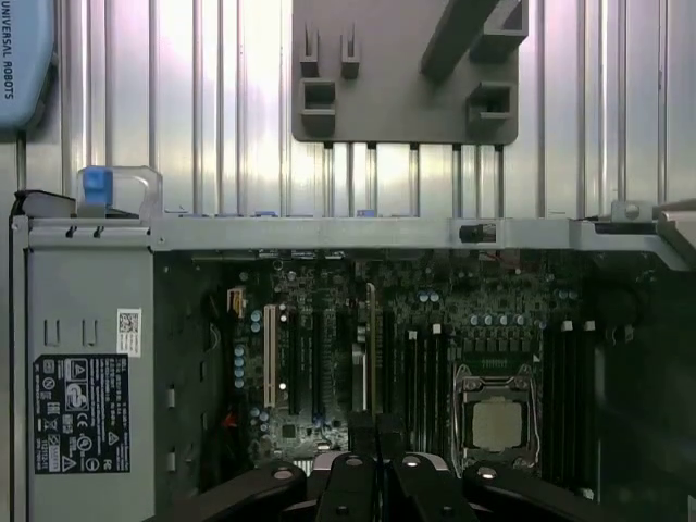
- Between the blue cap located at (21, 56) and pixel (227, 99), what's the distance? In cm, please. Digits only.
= 16.6
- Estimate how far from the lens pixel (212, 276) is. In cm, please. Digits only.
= 34.0
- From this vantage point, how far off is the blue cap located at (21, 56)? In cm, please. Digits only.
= 35.2
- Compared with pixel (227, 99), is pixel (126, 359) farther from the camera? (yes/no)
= no
